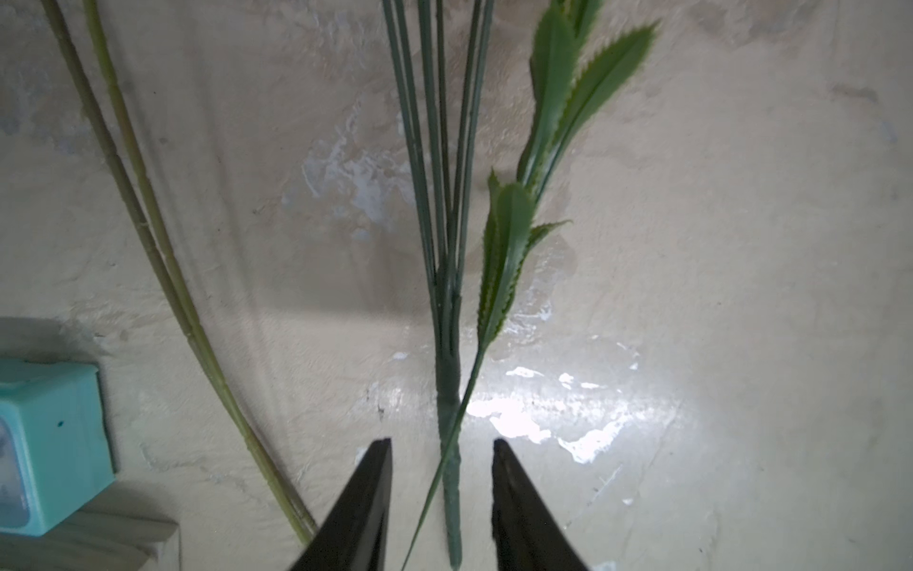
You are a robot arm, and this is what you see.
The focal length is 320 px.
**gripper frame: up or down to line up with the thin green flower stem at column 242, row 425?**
The gripper should go down.

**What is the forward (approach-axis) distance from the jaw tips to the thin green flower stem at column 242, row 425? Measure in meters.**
Estimated 0.048 m.

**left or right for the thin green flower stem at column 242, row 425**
I'd say left.

